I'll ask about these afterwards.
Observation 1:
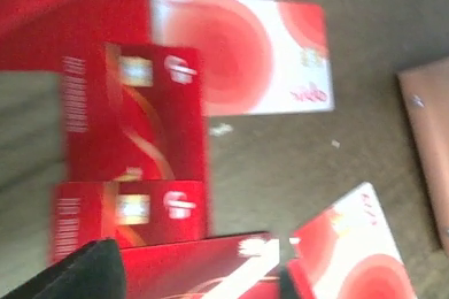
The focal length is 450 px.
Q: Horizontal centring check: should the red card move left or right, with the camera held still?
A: right
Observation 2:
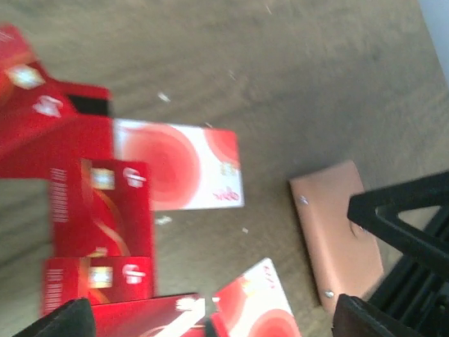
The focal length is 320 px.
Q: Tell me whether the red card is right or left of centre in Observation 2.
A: left
